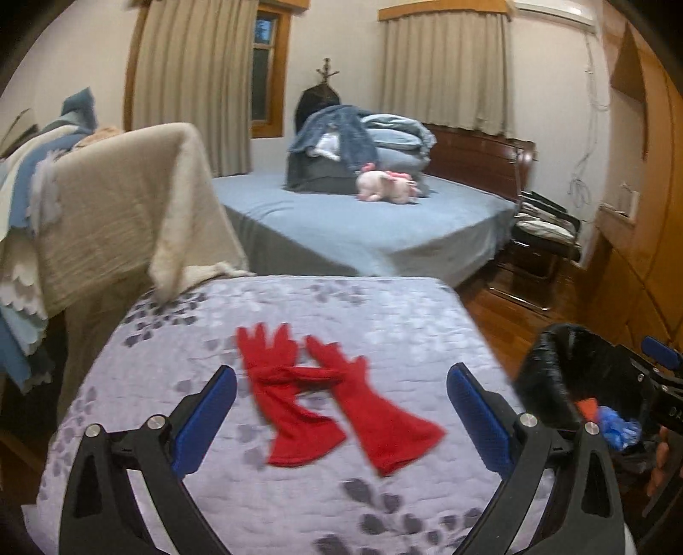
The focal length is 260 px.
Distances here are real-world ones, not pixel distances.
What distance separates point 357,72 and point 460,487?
138.13 inches

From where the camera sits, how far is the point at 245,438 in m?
0.212

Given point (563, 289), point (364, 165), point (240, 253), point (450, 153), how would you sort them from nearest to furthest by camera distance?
point (240, 253), point (364, 165), point (563, 289), point (450, 153)

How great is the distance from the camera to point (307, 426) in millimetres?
222

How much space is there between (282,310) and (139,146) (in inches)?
15.25

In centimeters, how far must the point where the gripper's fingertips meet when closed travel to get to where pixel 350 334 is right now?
22.3

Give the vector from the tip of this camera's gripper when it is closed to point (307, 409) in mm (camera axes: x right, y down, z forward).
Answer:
(-33, 80, 103)

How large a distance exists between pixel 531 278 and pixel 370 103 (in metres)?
2.503

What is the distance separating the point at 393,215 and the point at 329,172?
0.582 metres

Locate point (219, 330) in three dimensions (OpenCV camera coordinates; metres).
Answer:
(-0.172, 0.056, 0.337)

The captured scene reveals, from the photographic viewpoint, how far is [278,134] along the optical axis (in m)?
2.385

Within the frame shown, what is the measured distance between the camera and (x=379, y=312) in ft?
1.293

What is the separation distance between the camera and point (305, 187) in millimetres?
1429

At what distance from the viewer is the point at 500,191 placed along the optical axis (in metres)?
1.875

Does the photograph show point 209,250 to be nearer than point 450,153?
Yes

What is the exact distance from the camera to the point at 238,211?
1.083 m

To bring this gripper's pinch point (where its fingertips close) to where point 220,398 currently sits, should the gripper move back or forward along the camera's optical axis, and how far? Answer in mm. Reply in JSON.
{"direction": "back", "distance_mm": 39}

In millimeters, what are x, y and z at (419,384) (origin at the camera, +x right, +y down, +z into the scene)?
(91, 109, 282)

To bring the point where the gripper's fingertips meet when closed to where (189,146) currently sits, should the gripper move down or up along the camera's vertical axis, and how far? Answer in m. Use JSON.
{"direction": "up", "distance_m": 0.290}

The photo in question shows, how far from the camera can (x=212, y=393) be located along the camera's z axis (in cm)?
8.6

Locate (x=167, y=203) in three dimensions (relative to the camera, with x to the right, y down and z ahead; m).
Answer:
(-0.289, -0.146, 0.348)

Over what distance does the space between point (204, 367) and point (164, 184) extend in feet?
1.105

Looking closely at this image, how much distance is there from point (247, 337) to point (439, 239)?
80.3 centimetres

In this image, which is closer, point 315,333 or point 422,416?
point 422,416

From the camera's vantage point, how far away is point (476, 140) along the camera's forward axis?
187.9 cm

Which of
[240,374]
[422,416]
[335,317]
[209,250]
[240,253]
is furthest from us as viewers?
[240,253]

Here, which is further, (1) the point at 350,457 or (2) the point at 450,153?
(2) the point at 450,153
